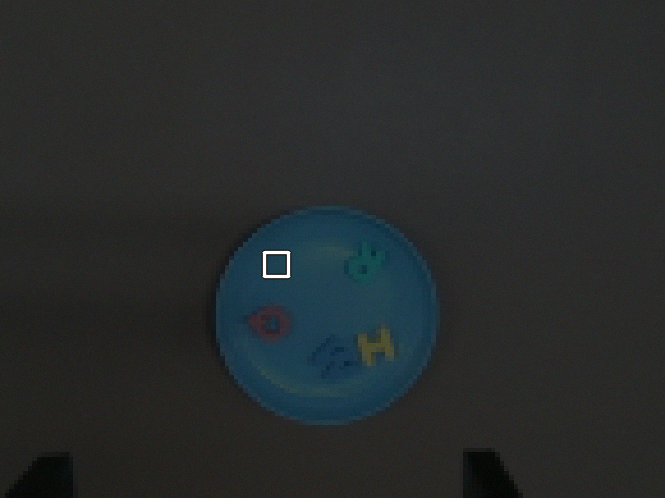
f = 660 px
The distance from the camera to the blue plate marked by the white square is 60 cm.
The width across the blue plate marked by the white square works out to 20 cm.
